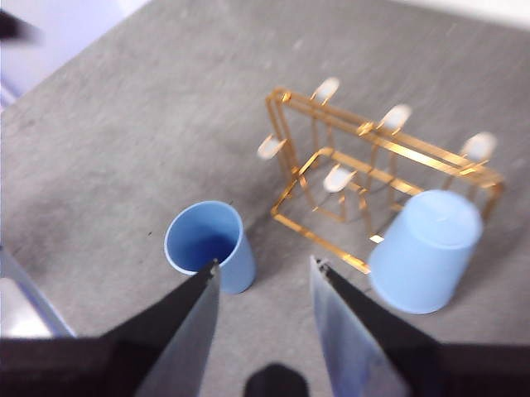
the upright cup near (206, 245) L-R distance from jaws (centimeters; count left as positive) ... 7.6
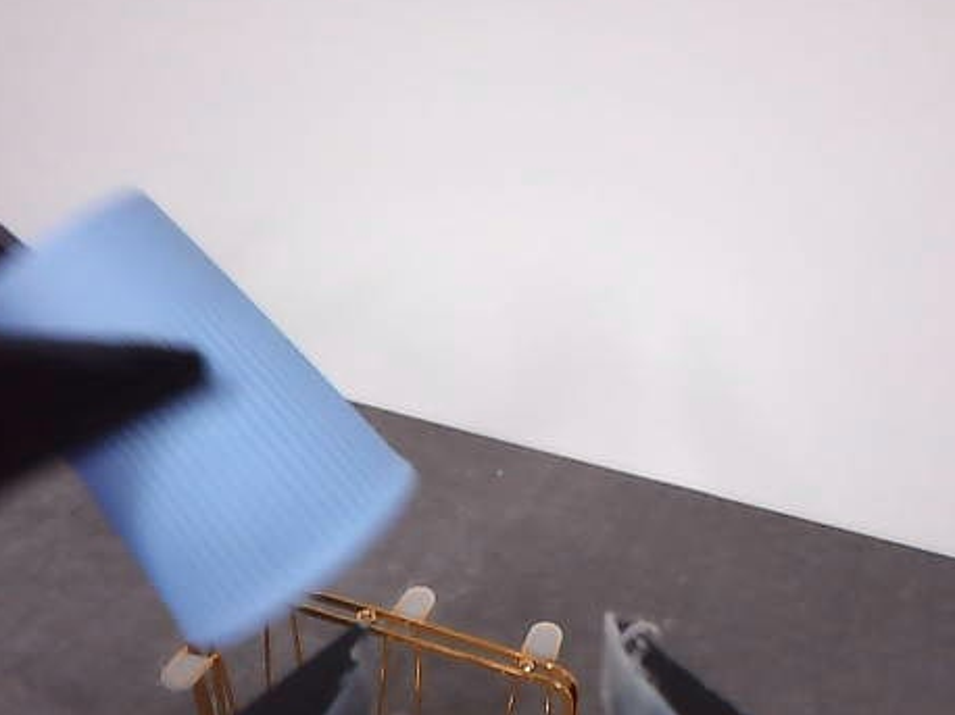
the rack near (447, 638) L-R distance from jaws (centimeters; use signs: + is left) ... 2.8
